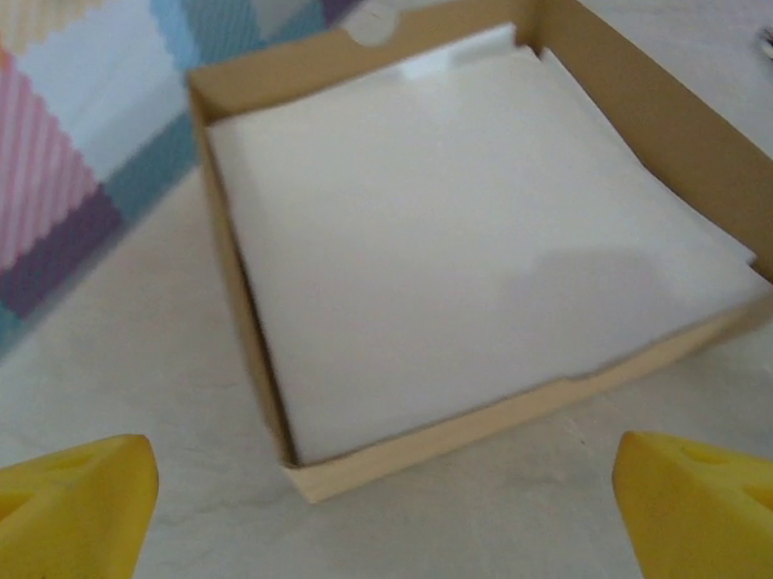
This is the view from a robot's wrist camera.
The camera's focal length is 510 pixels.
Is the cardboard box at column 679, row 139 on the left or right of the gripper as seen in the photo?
Right.

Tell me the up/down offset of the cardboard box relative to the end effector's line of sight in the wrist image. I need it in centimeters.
Up 2.5 cm.

